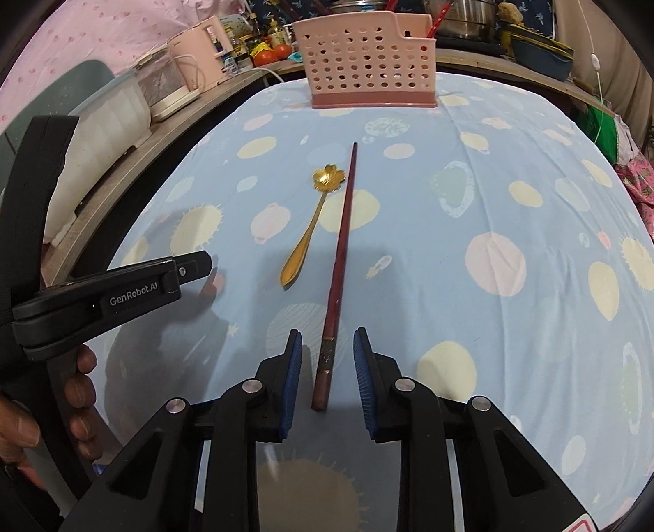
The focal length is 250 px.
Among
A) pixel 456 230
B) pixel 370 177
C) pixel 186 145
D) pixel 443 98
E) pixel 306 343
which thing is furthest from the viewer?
pixel 186 145

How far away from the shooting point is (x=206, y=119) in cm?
42.9

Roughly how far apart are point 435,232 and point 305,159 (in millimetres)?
153

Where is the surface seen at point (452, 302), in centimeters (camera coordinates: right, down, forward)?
(7.2, 2.0, 13.2)

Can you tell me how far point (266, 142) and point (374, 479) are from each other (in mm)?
337

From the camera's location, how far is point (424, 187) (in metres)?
0.187

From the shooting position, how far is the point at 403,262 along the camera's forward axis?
15.3cm

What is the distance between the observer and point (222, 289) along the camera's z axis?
17.2cm

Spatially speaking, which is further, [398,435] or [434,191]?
[434,191]

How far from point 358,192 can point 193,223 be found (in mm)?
162

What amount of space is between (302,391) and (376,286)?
2.89 inches

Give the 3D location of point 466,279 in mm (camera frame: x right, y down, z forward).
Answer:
(84, 8, 137)

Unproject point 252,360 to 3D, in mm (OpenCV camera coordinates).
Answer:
(-44, 55, 138)

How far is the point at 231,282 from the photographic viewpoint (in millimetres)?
174

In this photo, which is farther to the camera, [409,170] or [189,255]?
[409,170]

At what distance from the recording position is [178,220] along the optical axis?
0.784 ft

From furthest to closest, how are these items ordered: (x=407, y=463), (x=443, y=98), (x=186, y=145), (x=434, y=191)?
1. (x=186, y=145)
2. (x=443, y=98)
3. (x=434, y=191)
4. (x=407, y=463)

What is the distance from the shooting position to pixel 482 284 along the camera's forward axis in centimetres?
13.3

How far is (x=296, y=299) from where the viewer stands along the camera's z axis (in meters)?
0.155

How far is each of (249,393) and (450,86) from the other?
504 millimetres

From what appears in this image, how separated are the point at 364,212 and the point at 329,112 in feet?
0.679

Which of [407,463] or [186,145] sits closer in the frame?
[407,463]

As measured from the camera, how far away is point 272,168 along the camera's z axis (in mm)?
248
